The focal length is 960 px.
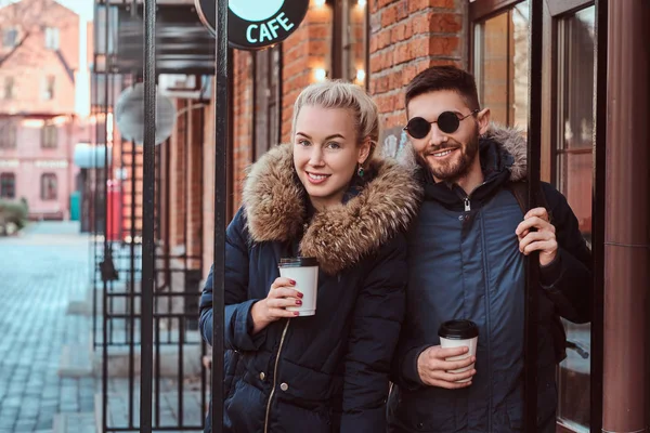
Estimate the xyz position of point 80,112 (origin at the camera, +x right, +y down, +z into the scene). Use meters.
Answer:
(-6.80, -2.91, 26.77)

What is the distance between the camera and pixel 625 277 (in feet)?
7.07

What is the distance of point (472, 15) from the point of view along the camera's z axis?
405 centimetres

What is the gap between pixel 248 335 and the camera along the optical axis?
90.3 inches

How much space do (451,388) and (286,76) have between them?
4.94 m

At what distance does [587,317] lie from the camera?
234 centimetres

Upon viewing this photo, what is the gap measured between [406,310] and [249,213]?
450 millimetres

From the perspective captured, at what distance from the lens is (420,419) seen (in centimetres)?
233

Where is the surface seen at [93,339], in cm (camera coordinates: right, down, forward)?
(-228, 121, 945)

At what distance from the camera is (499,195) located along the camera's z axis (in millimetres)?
2326

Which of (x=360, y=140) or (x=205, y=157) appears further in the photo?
(x=205, y=157)

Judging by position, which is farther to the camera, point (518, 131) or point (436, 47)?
point (436, 47)

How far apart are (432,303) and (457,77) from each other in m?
0.55

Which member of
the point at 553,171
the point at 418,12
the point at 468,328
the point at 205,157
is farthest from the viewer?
the point at 205,157

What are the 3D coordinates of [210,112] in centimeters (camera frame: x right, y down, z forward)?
(-151, -138, 1267)

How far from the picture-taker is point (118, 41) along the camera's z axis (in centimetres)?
784

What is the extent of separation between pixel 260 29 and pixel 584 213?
4.39 feet

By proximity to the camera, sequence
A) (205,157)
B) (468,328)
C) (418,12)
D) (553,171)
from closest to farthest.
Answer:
(468,328), (553,171), (418,12), (205,157)

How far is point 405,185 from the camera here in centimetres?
233

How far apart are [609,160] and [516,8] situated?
1727 mm

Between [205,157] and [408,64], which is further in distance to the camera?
[205,157]

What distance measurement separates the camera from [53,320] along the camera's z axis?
43.7ft

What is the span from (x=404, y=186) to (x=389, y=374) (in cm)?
46
